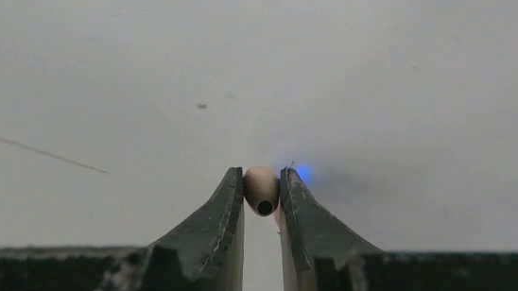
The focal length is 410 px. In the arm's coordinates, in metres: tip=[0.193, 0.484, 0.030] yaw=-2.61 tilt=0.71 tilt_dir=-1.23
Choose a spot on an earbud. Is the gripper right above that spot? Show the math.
Earbud: pixel (260, 180)
Where the gripper would land: (260, 170)
Error right in the image ≈ -0.001 m
Error up in the image ≈ -0.003 m
Image right, in the arm's axes = (cos(yaw), sin(yaw)) = (cos(-2.61), sin(-2.61)) = (-0.862, -0.507)
Image up, in the arm's axes = (-sin(yaw), cos(yaw)) = (0.507, -0.862)
Move = error right × image right + error up × image up = -0.001 × (-0.862, -0.507) + (-0.003) × (0.507, -0.862) = (-0.001, 0.003) m
Goal = tip + move = (0.193, 0.484) + (-0.001, 0.003) = (0.192, 0.487) m
Distance to move = √((-0.001)² + 0.003²) = 0.003 m
Lined up (within 0.02 m)? 0.003 < 0.02, so yes
